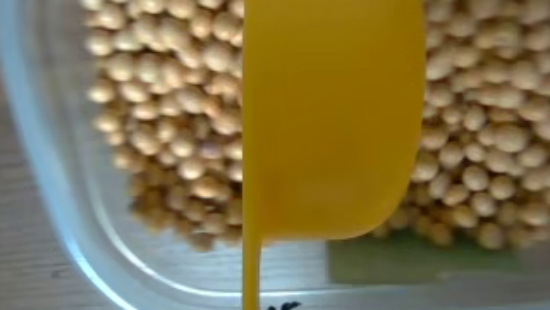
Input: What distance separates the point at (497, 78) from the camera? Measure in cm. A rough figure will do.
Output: Roughly 14 centimeters
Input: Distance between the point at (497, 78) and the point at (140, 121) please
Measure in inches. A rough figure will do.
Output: Roughly 3 inches
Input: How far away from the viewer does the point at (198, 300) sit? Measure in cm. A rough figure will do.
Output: Roughly 14 centimeters
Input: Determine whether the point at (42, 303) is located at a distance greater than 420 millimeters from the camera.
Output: No
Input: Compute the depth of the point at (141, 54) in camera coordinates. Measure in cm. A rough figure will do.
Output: Roughly 13 centimeters
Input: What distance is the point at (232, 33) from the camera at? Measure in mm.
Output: Roughly 130 millimeters
